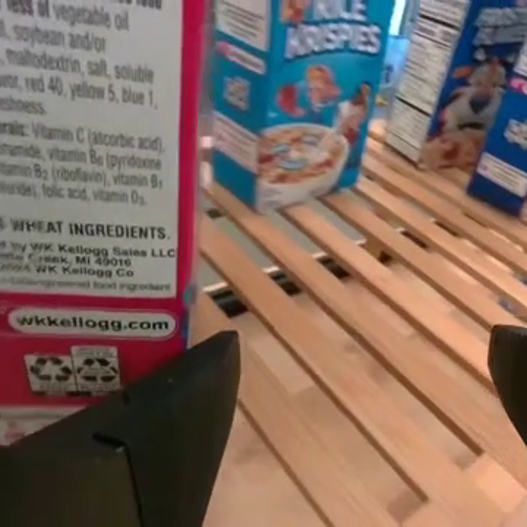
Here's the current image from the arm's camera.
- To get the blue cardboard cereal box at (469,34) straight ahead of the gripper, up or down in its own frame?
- Move the gripper up.
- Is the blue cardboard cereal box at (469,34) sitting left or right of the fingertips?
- My answer: right.
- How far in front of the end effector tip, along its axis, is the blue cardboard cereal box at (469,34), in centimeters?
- 20.3 centimeters in the pointing direction.
